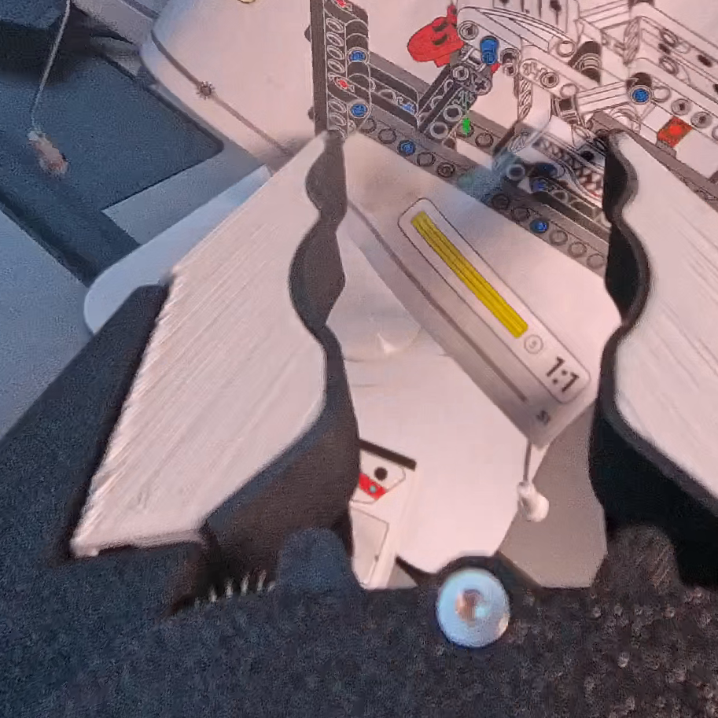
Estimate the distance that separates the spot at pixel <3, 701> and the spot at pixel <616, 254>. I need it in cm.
I'd say 8.8 centimetres.
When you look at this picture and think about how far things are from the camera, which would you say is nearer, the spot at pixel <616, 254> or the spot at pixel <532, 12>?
I'd say the spot at pixel <616, 254>.
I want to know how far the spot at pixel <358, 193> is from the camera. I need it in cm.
It's roughly 15.5 centimetres from the lens.
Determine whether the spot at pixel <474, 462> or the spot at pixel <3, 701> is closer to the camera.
Closer: the spot at pixel <3, 701>
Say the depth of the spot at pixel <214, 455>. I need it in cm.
Looks like 7.7 centimetres.
